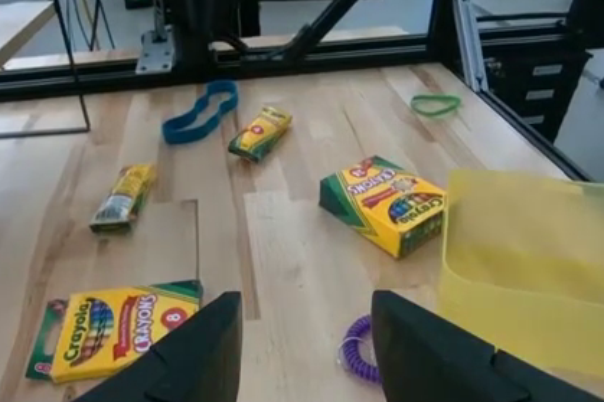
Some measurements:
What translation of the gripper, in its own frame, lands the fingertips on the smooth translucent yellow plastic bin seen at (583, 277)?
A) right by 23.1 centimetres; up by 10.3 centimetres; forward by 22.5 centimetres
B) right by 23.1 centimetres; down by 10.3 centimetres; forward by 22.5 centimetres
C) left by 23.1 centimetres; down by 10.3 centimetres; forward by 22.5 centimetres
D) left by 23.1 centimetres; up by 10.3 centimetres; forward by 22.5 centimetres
B
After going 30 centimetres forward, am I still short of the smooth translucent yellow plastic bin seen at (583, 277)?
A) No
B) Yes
A
